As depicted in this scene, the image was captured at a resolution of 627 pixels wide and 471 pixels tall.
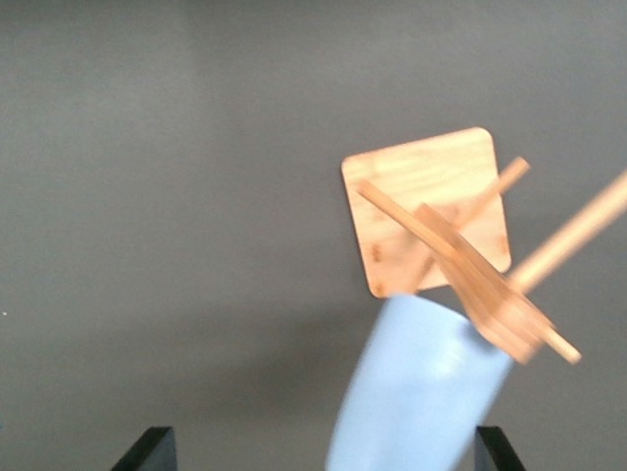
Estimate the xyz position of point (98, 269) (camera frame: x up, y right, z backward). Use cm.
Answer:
(-4.0, -24.7, -60.2)

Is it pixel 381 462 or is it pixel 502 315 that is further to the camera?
pixel 381 462

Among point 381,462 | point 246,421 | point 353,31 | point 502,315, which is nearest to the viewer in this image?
point 502,315

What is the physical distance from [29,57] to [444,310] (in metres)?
0.527

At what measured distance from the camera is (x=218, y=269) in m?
0.591

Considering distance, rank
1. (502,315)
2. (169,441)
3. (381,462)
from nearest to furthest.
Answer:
1. (169,441)
2. (502,315)
3. (381,462)

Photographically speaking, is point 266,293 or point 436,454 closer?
point 436,454

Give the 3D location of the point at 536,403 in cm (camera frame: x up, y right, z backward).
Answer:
(-20.4, 27.2, -59.1)

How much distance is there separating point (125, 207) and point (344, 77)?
28.0 centimetres

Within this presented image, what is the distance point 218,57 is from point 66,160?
7.97 inches

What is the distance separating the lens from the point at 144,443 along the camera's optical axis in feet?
0.453

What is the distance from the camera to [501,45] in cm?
52.5

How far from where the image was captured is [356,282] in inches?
22.89

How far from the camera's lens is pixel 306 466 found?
24.78 inches

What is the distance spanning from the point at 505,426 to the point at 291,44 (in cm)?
50.7

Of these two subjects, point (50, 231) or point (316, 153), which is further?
point (50, 231)

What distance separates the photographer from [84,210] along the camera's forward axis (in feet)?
1.936

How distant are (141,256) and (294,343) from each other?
20.2 centimetres

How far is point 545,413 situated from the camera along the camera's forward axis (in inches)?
23.34

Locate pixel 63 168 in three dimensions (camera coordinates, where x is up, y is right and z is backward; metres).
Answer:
(0.073, -0.274, -0.583)

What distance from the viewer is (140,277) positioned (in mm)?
599

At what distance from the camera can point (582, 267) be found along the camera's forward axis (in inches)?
22.01

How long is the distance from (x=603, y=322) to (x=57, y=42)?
678 millimetres
